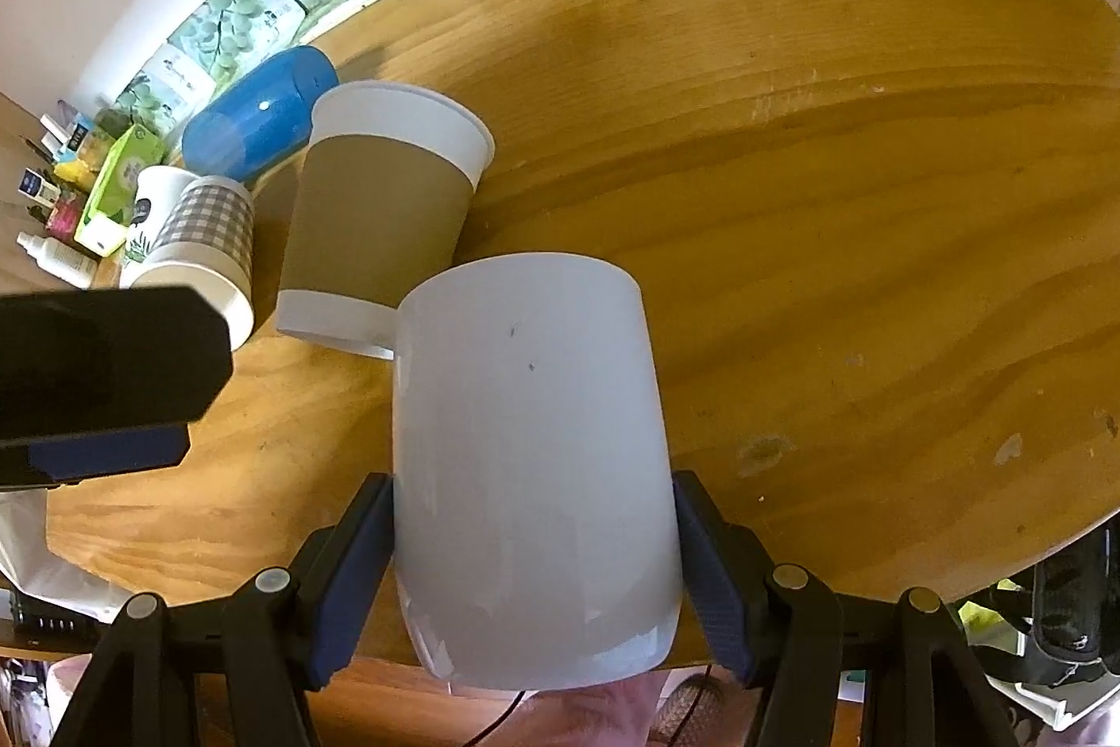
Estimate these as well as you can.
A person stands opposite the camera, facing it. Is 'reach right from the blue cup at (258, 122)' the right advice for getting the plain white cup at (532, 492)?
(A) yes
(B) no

B

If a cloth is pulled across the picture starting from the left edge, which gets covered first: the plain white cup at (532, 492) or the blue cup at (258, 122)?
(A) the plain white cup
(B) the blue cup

B

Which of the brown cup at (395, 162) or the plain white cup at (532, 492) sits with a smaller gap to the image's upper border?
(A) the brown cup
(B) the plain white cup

A

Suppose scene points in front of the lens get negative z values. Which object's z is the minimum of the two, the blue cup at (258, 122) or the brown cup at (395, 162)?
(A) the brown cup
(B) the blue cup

B

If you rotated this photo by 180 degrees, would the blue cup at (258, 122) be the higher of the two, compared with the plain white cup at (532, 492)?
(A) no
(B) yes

A

